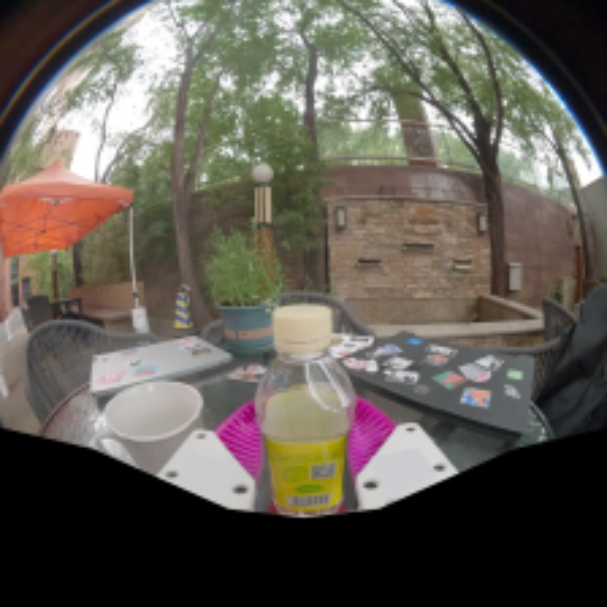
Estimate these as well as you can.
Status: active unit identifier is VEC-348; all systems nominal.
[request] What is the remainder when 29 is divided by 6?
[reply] The remainder is 5.
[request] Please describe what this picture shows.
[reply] The picture shows an outdoor table holding a clear bottle with a yellow label, a white cup, a pink basket, a potted plant and sticker-covered laptops, with trees and a stone wall behind it.
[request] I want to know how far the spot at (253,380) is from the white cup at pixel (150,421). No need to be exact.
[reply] 23cm.
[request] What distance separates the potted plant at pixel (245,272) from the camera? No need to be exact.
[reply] 52cm.
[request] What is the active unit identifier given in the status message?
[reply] VEC-348
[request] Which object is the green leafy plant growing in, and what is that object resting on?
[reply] The plant is growing in a bluish pot that rests on the table.
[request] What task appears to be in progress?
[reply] The gripper appears to be positioned to grasp or handle the bottle.
